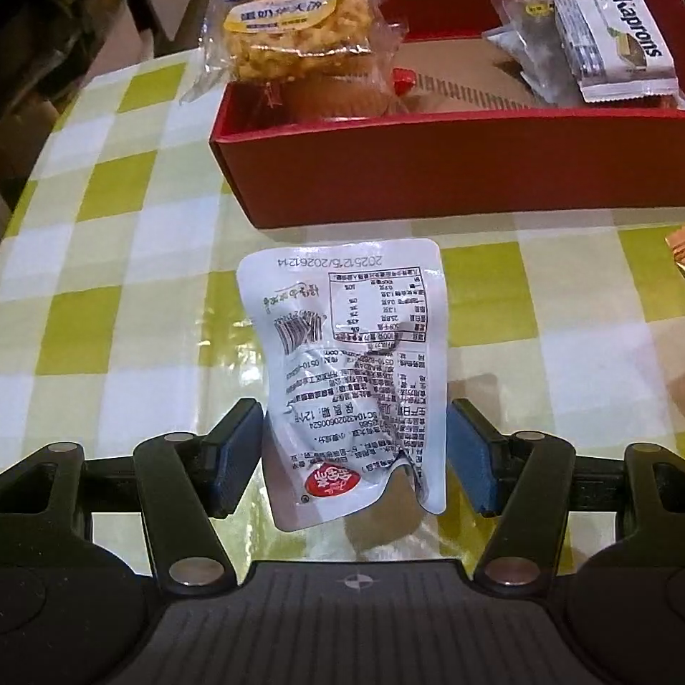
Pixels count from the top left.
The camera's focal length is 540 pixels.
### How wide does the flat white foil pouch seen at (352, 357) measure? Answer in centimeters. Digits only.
5.4

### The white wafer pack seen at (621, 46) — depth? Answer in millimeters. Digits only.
245

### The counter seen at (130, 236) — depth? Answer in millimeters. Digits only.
310

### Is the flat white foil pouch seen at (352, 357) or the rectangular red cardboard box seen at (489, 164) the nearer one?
flat white foil pouch

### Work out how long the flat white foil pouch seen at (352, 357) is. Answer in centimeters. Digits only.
8.1

